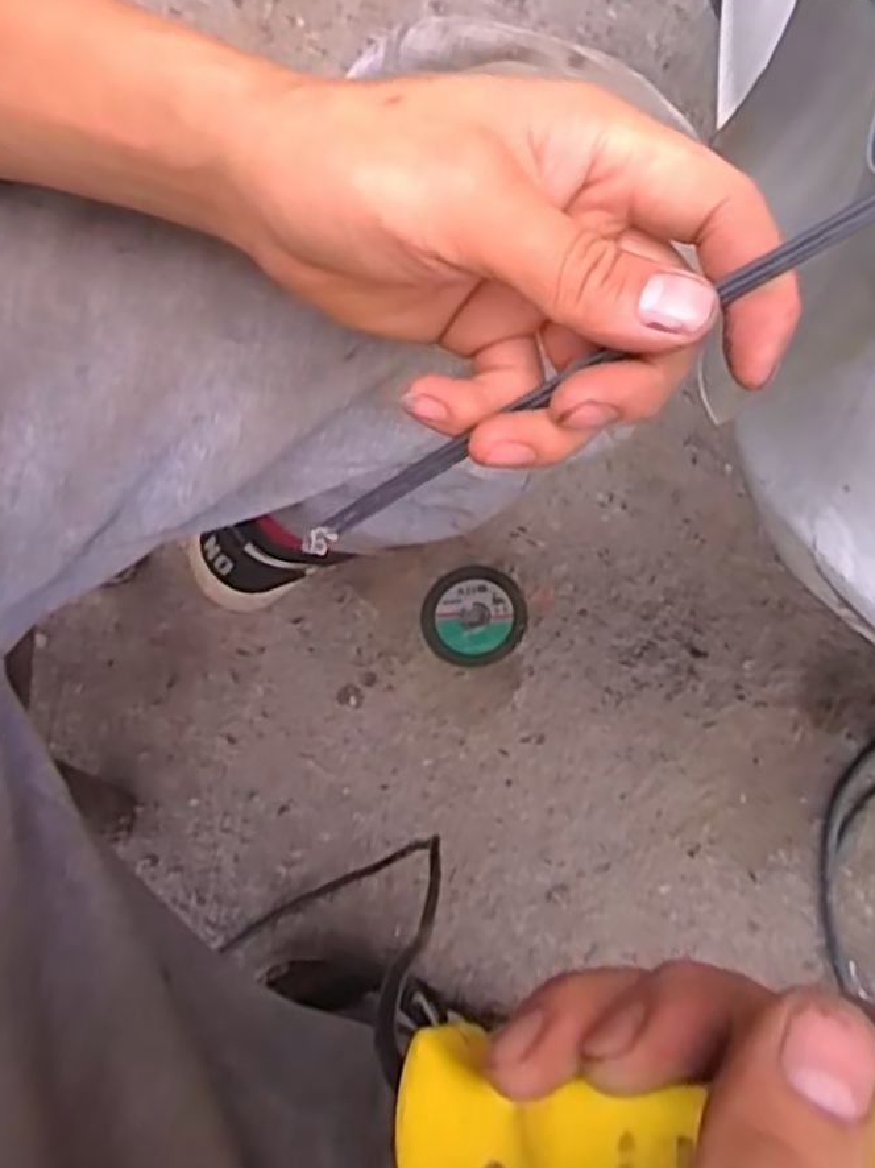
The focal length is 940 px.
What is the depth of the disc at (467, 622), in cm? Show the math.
Edges: (419, 617), (528, 617)
Physical span ≈ 9.0 cm
Span in the image = 528 − 419 = 109 px
Distance = focal length × physical span / span in the image = 940 × 9.0 / 109 = 77.6 cm
